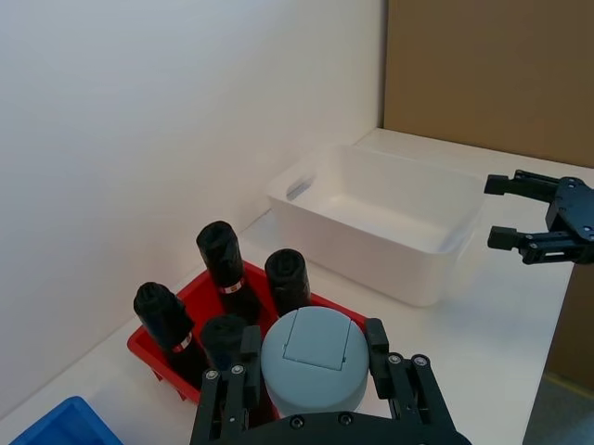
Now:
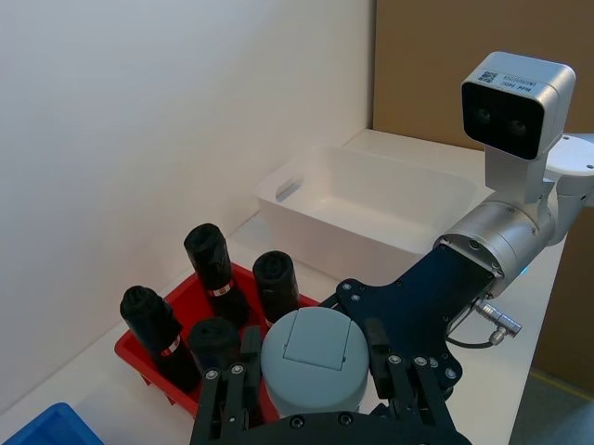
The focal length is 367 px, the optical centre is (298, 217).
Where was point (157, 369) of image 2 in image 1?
[169, 365]
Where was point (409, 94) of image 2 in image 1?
[421, 92]
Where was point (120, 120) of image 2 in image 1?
[134, 118]
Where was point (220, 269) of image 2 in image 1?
[232, 266]
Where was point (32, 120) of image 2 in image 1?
[49, 118]
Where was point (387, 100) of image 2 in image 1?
[398, 99]
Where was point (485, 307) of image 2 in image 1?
moved
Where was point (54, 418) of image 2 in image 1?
[69, 411]
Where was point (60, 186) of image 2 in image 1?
[76, 184]
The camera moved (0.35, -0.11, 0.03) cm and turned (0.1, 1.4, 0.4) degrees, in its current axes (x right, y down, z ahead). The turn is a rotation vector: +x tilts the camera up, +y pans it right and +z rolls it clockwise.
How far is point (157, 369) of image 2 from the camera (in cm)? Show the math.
Same point in image 1: (169, 365)
Lens distortion: small
With the camera's turn undone = (169, 365) rotated by (-0.1, -1.4, -0.4) degrees = (160, 368)
Parallax in x = 160 - 157 = 3 px, too small to triangulate
Estimated depth ≈ 41.7 cm
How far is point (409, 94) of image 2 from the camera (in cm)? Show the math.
Same point in image 1: (421, 92)
Lens distortion: small
With the camera's turn undone = (421, 92) rotated by (-0.1, -1.4, -0.4) degrees = (410, 93)
Parallax in x = 410 - 409 = 1 px, too small to triangulate
Estimated depth ≈ 90.4 cm
